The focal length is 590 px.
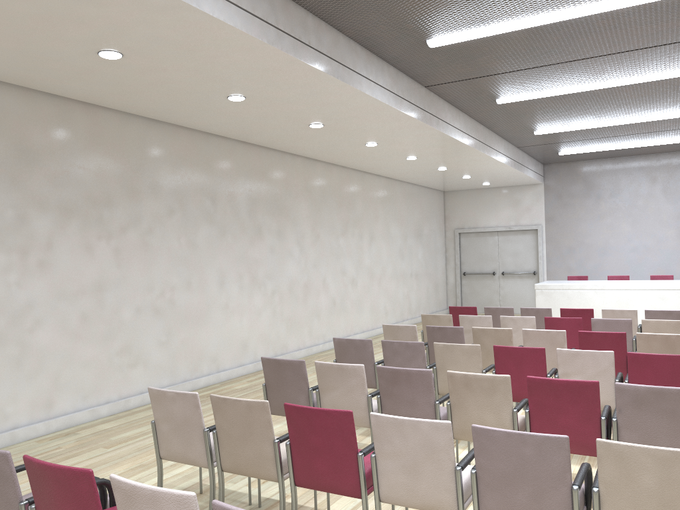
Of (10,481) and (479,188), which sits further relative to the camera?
(479,188)

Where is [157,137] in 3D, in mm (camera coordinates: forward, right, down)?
(7459, -2309, -1491)

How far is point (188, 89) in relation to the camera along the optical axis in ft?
20.0

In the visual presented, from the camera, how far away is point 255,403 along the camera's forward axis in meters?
3.47

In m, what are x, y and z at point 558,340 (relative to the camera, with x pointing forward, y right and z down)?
(6.16, 2.29, 0.89)

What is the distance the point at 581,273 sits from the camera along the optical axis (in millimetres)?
15146

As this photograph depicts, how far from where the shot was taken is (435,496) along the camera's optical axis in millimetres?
3019

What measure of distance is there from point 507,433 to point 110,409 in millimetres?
5248

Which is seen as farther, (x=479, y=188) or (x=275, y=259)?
(x=479, y=188)

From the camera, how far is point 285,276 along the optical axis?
985 cm

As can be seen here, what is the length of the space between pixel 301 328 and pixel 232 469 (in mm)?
6544

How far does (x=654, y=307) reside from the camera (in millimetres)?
11055

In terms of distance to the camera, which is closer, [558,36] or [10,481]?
[10,481]

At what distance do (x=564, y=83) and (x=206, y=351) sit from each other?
614cm

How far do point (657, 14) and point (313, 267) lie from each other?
657 centimetres

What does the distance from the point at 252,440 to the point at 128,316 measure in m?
3.99

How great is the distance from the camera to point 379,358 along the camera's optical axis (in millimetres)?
9805

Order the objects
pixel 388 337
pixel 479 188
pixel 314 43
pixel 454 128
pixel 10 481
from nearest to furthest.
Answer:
pixel 10 481 < pixel 314 43 < pixel 388 337 < pixel 454 128 < pixel 479 188

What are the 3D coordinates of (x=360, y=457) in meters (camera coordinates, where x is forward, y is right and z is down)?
(3.19, 0.11, 1.09)

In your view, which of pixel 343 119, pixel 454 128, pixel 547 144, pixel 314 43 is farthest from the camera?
pixel 547 144

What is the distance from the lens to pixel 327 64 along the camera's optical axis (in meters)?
5.74

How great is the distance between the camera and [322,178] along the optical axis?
11.0 m

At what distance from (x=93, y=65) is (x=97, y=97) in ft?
3.57
